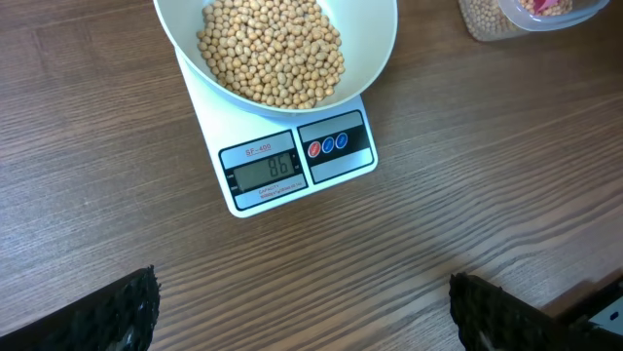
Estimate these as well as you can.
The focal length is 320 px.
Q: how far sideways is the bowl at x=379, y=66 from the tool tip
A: 48 millimetres right
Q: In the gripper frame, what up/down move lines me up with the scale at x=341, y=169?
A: 56 millimetres down
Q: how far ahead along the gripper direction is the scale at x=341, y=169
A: About 206 millimetres
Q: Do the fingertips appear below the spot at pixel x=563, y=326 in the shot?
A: No
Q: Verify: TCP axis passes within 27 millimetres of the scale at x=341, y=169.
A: No
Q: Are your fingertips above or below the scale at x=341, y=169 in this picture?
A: Below
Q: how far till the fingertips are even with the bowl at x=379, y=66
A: About 169 millimetres
